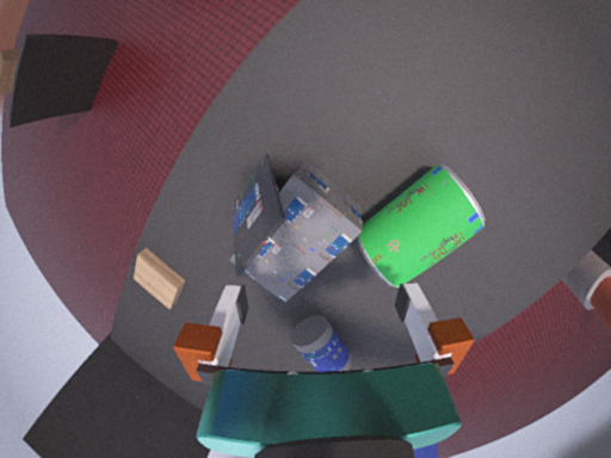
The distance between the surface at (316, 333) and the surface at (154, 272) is 27.7 centimetres.
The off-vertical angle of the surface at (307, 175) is 0°.
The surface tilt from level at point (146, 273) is 0°.
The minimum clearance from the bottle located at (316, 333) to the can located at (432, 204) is 11.7 centimetres.
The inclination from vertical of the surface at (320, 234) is 90°.
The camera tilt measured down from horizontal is 62°.
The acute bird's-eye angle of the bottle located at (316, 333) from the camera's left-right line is 60°.
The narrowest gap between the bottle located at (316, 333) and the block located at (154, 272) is 19.5 centimetres.
